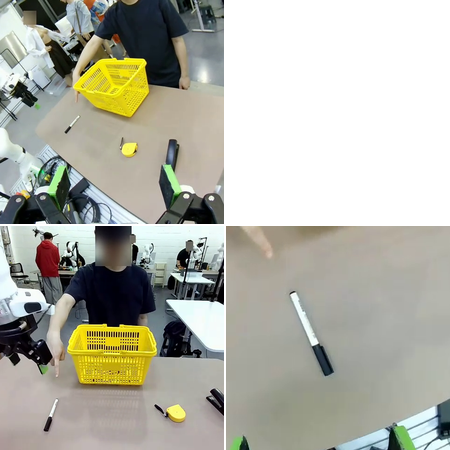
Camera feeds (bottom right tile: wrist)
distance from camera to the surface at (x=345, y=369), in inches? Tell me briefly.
In this image, the depth of the surface at (x=345, y=369) is roughly 15.4 inches.
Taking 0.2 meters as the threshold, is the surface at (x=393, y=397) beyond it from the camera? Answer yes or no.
Yes.
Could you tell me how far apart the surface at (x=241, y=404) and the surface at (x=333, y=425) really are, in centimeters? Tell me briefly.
The Euclidean distance from the surface at (x=241, y=404) to the surface at (x=333, y=425) measures 15.5 centimeters.
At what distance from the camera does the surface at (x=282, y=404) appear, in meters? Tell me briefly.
The range from the camera to the surface at (x=282, y=404) is 0.388 meters.
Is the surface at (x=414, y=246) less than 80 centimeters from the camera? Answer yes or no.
Yes.
